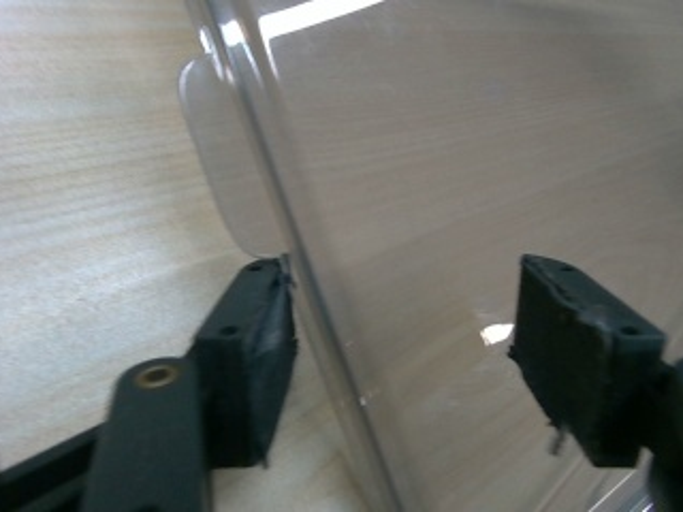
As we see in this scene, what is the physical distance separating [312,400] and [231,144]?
6.8 cm

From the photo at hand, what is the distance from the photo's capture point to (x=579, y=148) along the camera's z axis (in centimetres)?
21.4

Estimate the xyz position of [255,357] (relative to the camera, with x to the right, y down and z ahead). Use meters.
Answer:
(-0.013, 0.015, 0.070)

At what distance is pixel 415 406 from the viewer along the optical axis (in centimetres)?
12.1

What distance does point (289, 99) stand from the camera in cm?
14.3

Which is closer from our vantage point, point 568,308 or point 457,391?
point 568,308

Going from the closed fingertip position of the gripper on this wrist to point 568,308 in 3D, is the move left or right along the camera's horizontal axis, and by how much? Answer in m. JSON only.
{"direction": "right", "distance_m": 0.022}

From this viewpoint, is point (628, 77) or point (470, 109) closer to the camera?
point (470, 109)

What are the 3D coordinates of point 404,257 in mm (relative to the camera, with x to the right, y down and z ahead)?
(19, 0, 138)

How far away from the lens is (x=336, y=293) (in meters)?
0.119

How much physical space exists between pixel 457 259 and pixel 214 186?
0.255 ft

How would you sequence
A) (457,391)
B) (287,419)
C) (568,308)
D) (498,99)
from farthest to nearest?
(498,99)
(457,391)
(287,419)
(568,308)

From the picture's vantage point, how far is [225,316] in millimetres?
72

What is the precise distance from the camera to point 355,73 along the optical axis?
162 millimetres

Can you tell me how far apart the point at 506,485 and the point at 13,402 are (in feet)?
0.383

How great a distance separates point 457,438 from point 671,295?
0.483 feet

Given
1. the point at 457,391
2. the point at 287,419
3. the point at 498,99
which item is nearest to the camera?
the point at 287,419

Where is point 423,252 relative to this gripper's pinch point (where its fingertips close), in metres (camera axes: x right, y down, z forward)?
(0.009, -0.009, 0.030)

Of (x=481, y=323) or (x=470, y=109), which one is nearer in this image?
(x=481, y=323)

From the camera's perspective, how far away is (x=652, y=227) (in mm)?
219

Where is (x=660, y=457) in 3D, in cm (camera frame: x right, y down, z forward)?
(4.6, 2.9, 6.4)

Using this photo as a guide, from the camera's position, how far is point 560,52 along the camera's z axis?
247mm

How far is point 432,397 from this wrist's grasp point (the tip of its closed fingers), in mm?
34

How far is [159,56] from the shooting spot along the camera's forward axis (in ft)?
0.421

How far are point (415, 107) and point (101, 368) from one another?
0.429ft

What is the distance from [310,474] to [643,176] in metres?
0.232

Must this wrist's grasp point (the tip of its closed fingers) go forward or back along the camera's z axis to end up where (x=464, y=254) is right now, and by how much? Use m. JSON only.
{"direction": "forward", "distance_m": 0.037}
